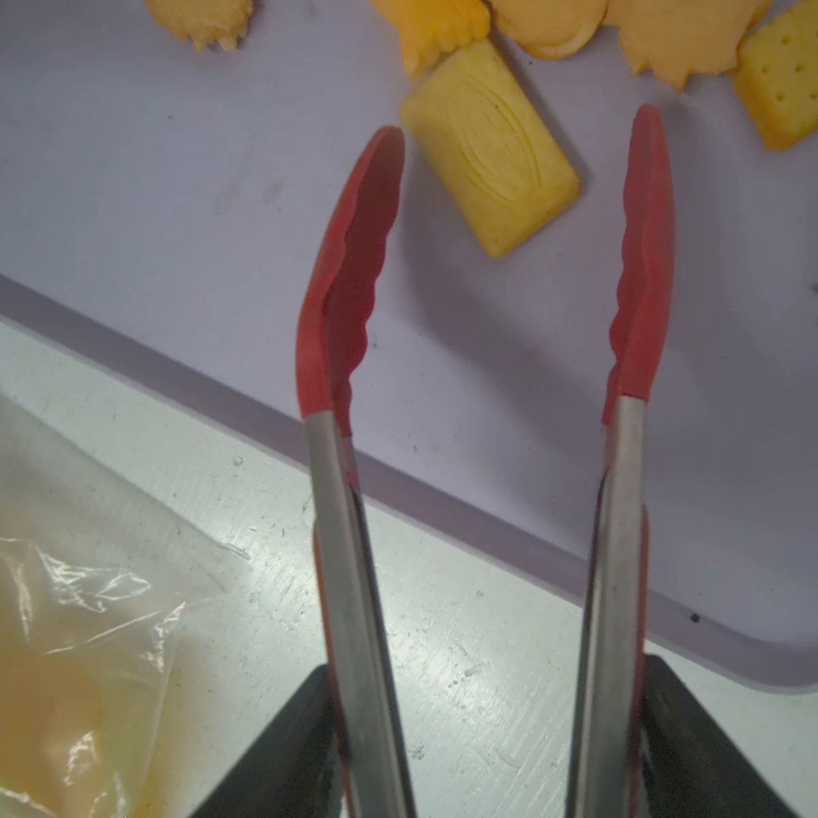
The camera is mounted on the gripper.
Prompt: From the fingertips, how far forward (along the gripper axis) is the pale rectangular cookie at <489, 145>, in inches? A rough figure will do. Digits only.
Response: 4

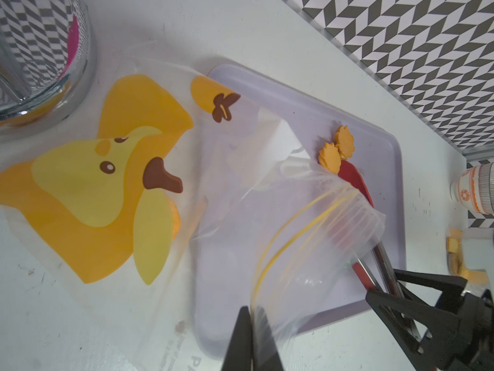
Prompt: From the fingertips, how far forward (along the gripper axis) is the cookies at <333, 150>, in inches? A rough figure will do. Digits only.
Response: 9

